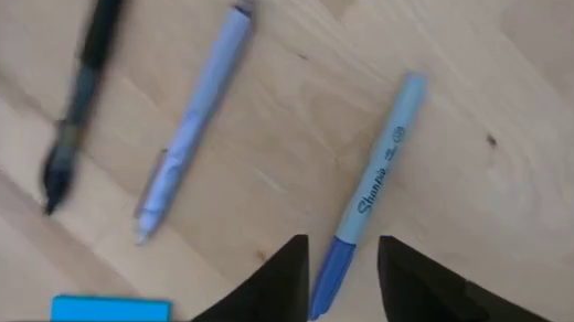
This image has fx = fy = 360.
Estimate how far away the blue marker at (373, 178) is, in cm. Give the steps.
Actual size: about 13.8 cm
Edge pixels: (310, 320), (420, 75)
Apparent size = sqrt((420 - 310)^2 + (320 - 75)^2) = 269 px
Distance from the camera = focal length * actual size / apparent size = 360 * 13.8 / 269 = 18.5 cm
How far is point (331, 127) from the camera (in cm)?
17.5
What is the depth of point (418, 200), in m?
0.18
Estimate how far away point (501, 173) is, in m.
0.17
